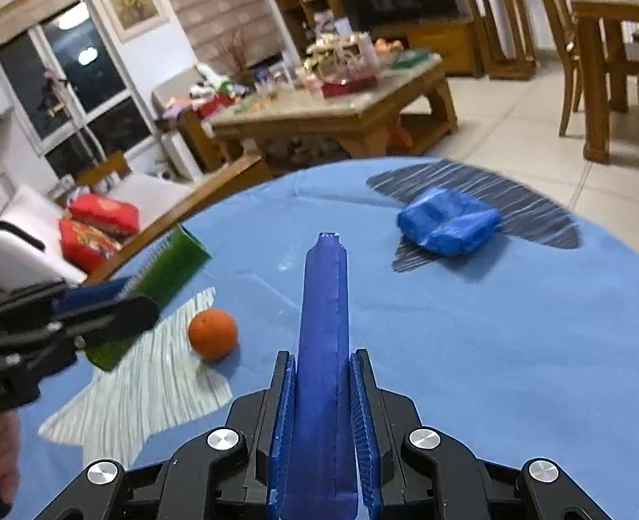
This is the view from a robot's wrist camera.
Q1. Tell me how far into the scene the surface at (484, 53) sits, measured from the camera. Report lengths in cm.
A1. 262.6 centimetres

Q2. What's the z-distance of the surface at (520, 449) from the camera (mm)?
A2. 164 millimetres

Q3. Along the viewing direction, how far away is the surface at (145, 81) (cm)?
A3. 321.1 centimetres

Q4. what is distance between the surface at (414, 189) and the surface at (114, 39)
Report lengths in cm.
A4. 382.0 centimetres

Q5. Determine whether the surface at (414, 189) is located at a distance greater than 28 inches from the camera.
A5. no

